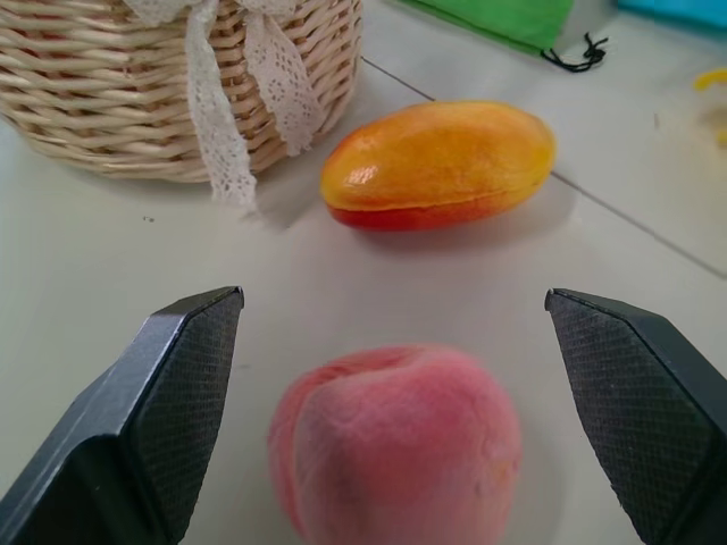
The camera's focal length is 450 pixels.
Taking depth into account, the point at (651, 224) and the peach at (395, 444) are 203 millimeters apart.
Taking depth into account, the point at (687, 285) and the point at (252, 151) are 214 millimeters apart.
Taking depth into account, the point at (632, 359) and the point at (258, 70) are 179 millimeters apart.
